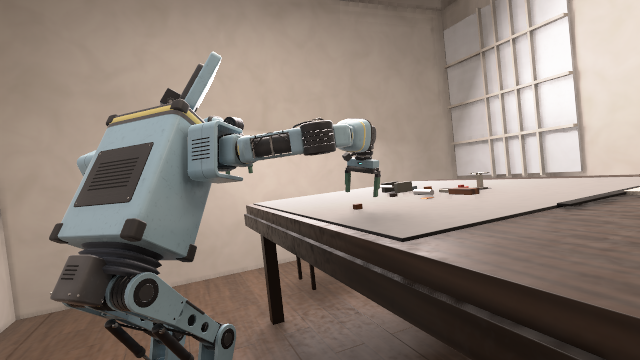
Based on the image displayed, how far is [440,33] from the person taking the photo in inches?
185.04

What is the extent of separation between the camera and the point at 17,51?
9.522 feet

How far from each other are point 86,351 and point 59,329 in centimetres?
63.8

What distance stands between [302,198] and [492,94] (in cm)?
299.1

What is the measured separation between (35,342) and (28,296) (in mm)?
745

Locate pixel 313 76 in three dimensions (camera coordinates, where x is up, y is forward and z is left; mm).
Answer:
(1208, 3956, 76)

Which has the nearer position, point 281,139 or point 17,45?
point 281,139

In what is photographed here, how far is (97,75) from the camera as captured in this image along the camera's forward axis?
10.254 feet

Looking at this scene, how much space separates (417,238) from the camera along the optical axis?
0.79 metres

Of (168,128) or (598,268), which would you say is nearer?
(598,268)

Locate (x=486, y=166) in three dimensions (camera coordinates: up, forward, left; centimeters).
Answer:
(16.9, 425.5, -209.0)

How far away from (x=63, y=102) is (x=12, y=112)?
375 mm

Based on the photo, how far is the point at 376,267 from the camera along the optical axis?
803 mm

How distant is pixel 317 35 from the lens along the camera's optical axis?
156.83 inches

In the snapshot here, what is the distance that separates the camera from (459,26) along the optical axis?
4398 millimetres

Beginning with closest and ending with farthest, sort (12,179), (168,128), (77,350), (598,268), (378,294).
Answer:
1. (598,268)
2. (378,294)
3. (168,128)
4. (77,350)
5. (12,179)

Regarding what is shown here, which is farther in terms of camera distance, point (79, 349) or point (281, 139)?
point (79, 349)

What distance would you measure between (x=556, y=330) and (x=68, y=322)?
335.5 cm

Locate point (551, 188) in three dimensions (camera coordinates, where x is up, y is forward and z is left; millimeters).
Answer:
(-34, 1362, -930)

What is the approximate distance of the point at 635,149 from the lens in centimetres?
289.5

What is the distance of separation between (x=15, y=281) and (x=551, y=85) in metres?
5.28

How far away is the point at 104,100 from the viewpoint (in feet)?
10.31

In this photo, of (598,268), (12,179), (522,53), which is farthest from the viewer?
(522,53)
